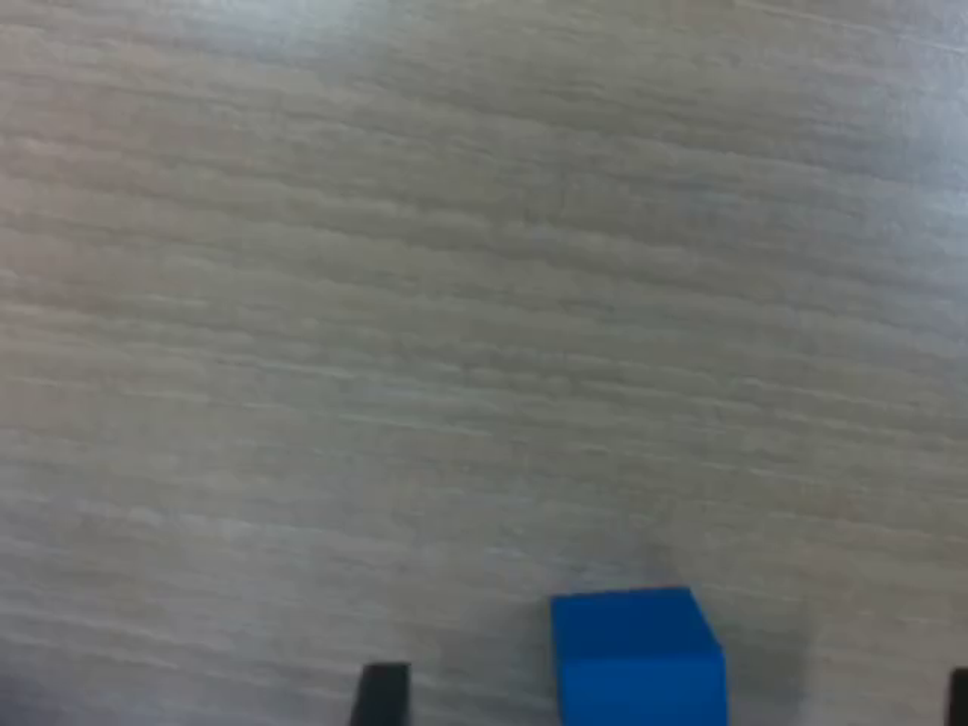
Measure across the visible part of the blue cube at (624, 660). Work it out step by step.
True span ≈ 2.6 cm
Opposite edges: (556, 665), (722, 655)
Span in pixels = √((722 − 556)² + (665 − 655)²) = 166 px
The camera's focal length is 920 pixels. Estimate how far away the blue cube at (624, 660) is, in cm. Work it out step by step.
Distance from the camera = focal length × true span / span in pixels = 920 × 2.6 / 166 = 14.4 cm
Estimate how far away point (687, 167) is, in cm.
15.8
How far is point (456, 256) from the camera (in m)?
0.159
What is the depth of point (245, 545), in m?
0.167
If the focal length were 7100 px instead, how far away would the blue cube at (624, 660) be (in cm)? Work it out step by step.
Distance from the camera = focal length × true span / span in pixels = 7100 × 2.6 / 166 = 111.2 cm
